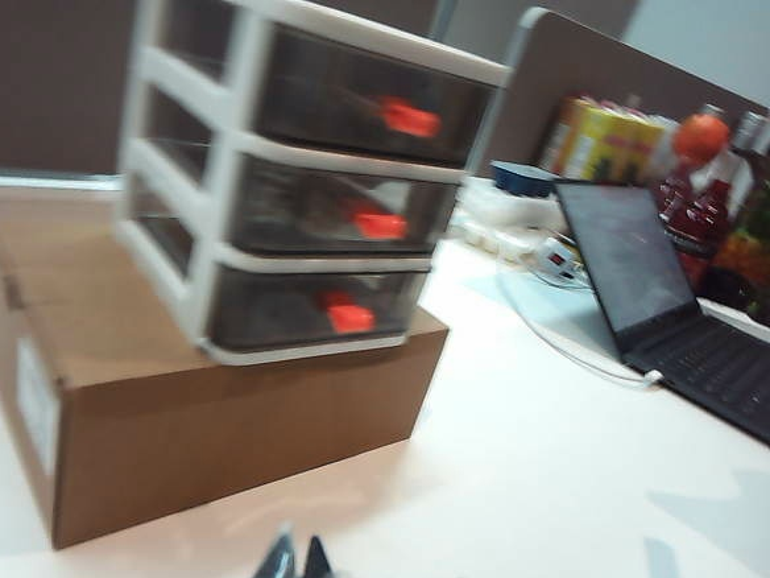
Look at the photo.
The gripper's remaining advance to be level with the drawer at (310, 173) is 19.9 cm.
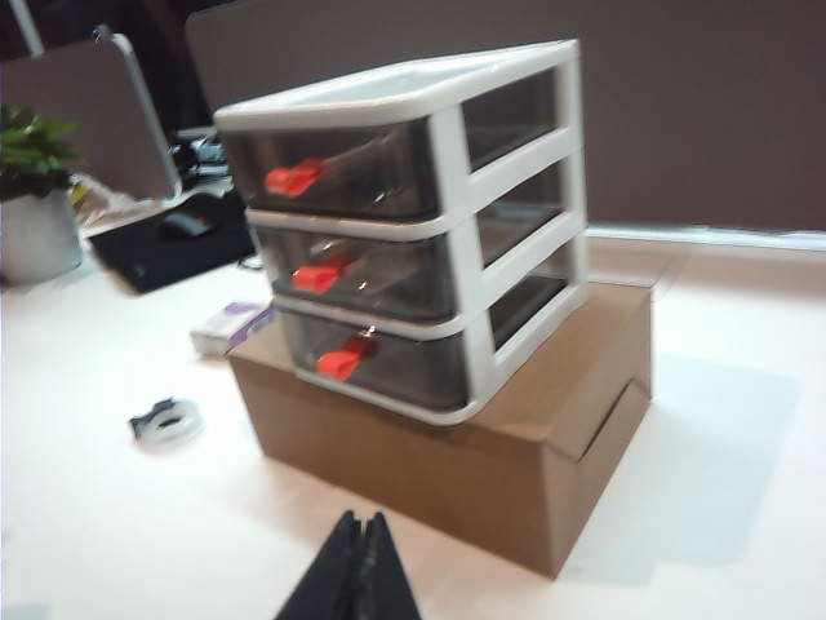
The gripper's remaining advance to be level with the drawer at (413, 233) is 16.9 cm.
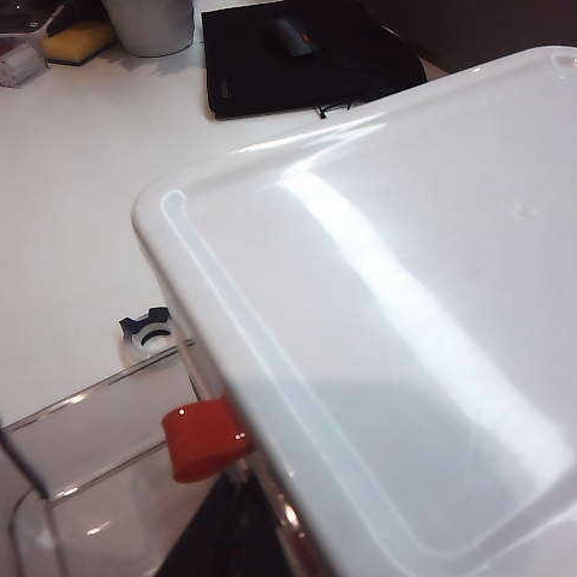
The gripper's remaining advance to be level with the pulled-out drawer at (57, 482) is 16.6 cm.
